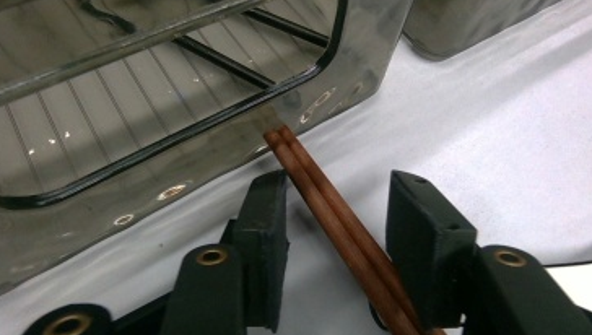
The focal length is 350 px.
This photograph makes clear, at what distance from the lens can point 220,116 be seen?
0.092m

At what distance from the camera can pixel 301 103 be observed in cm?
11.0

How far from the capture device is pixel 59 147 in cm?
12.1

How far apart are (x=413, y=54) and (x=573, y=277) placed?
0.100 meters

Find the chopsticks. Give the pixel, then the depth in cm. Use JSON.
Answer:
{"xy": [329, 205], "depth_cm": 9.1}

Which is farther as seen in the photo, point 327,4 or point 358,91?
point 327,4

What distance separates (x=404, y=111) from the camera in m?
0.136

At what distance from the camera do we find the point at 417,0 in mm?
136

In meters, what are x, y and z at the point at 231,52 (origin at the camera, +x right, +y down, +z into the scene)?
(-0.025, -0.045, 0.142)

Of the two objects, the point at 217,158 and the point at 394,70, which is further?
the point at 394,70

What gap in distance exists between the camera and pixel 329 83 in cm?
11.0

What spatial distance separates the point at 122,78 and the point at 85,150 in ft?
0.102

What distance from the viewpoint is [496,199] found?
0.396 ft

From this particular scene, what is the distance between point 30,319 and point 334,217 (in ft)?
0.291

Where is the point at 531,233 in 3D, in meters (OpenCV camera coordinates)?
(0.079, 0.022, 0.115)

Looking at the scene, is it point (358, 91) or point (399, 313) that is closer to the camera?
point (399, 313)

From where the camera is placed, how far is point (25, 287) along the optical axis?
0.101 metres

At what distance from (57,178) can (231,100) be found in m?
0.063
